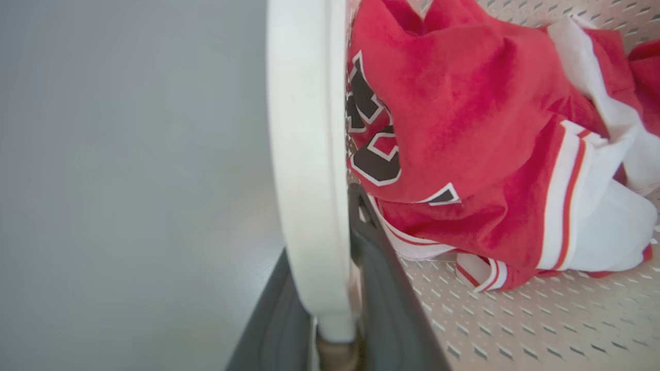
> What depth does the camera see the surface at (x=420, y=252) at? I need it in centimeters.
The surface at (x=420, y=252) sits about 16.5 centimeters away.
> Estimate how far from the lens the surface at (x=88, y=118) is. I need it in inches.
8.8 inches.
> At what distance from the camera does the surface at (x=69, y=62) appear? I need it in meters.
That's 0.219 meters.
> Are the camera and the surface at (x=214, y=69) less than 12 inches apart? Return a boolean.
True
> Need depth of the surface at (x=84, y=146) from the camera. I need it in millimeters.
It's 226 millimeters away.
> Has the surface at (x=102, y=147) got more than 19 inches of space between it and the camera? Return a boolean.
False
